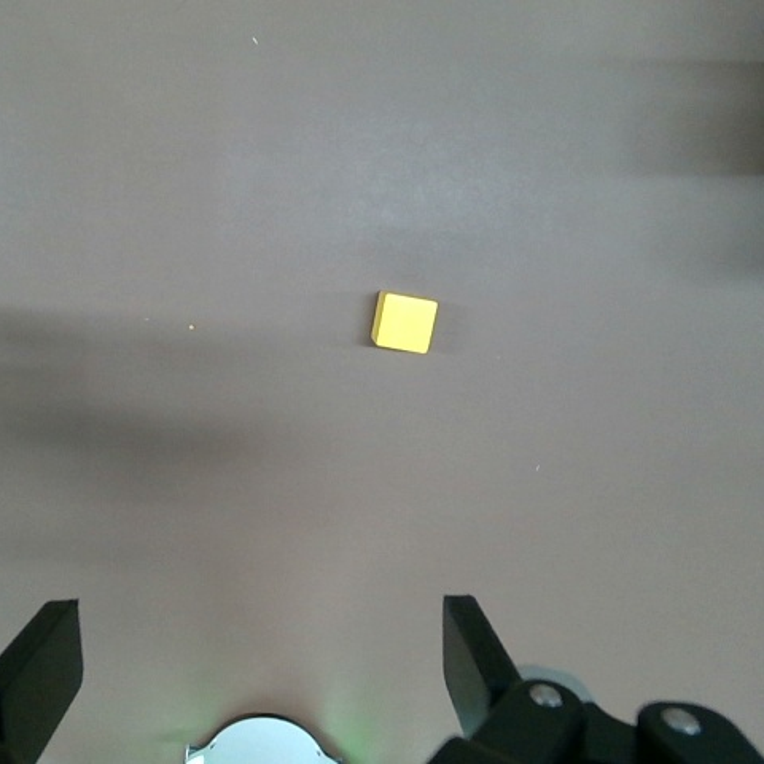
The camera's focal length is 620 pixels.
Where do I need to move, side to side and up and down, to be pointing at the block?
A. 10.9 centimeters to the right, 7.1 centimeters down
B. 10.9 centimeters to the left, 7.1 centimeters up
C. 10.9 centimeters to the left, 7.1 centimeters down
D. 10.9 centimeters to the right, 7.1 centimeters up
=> D. 10.9 centimeters to the right, 7.1 centimeters up
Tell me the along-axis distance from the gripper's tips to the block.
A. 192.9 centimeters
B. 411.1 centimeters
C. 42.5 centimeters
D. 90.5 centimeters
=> C. 42.5 centimeters
